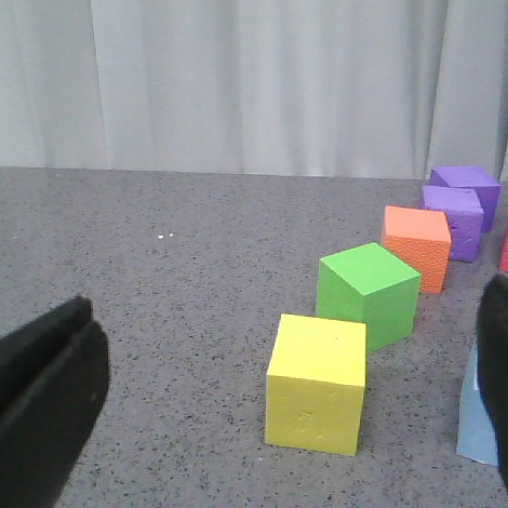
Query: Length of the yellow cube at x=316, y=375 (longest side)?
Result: 84 mm.
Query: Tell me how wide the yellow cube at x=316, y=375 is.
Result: 58 mm.
